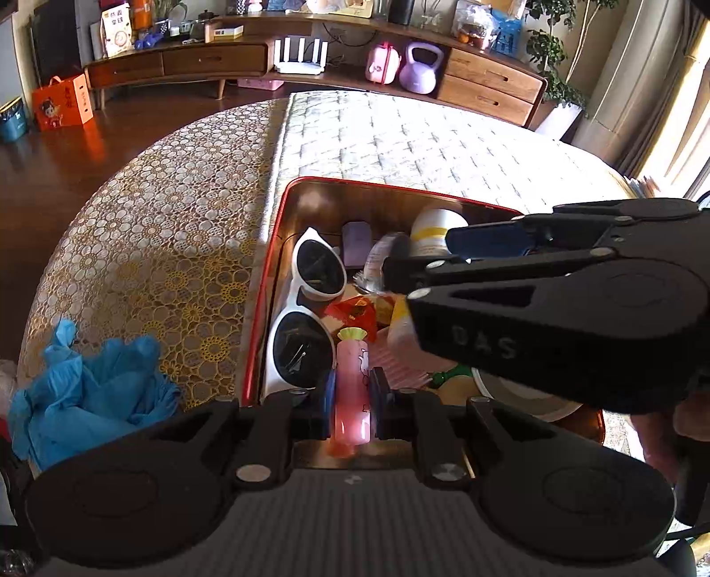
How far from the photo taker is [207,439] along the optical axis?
67 mm

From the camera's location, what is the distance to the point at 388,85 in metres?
1.36

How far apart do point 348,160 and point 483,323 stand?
0.30 m

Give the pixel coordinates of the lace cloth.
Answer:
(169, 222)

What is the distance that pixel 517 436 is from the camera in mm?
75

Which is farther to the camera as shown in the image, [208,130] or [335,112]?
[335,112]

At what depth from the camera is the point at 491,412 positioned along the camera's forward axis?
0.271ft

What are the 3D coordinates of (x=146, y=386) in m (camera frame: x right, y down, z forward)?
(-0.109, 0.048, 0.148)

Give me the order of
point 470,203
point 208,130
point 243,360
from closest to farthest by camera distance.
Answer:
point 243,360 < point 470,203 < point 208,130

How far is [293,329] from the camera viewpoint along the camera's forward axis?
0.574 feet

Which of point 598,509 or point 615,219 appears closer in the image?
point 598,509

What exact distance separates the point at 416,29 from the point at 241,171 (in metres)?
1.55

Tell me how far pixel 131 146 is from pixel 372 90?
1.14 meters

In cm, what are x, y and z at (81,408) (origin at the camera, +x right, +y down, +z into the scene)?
(-15.0, 6.2, 13.1)

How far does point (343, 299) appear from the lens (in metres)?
0.19

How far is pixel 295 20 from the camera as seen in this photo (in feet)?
3.77

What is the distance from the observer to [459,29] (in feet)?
3.86

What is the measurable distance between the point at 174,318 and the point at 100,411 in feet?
0.29

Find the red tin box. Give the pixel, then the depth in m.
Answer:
[266, 275], 0.153 m
